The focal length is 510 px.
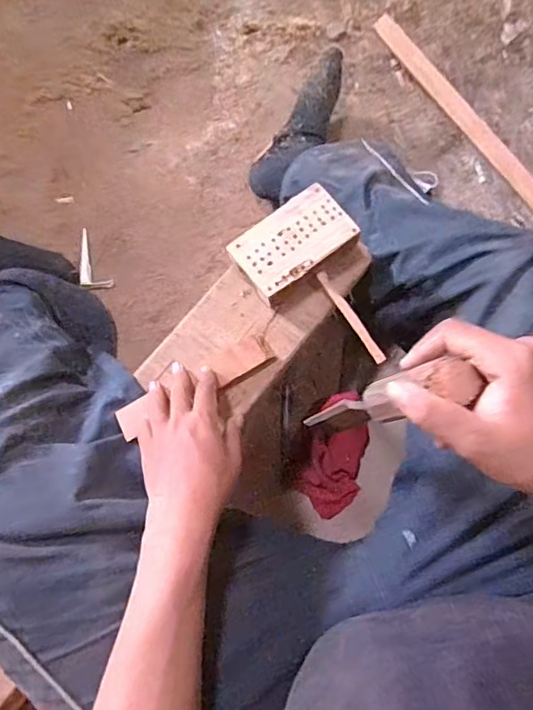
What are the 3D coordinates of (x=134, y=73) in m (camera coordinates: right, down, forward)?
(-0.237, -0.506, 0.920)

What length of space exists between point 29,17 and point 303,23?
526 millimetres

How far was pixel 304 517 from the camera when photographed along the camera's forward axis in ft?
2.42

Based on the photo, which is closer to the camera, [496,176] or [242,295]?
[242,295]

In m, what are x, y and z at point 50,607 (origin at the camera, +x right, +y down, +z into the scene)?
(-0.168, 0.196, 0.392)

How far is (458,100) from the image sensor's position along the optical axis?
2.945ft

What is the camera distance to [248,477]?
0.74 metres

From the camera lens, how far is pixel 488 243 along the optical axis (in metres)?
0.55

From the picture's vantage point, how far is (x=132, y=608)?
1.226 feet

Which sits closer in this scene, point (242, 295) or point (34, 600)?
point (34, 600)

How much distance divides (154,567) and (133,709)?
8.9 cm

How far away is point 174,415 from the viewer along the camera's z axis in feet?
1.53

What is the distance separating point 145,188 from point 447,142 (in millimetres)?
522

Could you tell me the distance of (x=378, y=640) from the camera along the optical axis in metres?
0.34

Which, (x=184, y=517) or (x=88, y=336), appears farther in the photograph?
(x=88, y=336)

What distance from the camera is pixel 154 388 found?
0.53 metres

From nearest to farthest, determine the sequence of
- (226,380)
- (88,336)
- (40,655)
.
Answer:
(40,655) < (226,380) < (88,336)

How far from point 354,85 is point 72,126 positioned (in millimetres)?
502

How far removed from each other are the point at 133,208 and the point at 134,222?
0.03 meters

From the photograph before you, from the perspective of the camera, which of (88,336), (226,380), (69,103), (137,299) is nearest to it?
(226,380)

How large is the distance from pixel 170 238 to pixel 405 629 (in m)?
0.68

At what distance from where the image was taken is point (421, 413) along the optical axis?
0.29 m

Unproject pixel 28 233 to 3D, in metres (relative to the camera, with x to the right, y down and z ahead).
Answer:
(-0.389, -0.199, 0.835)
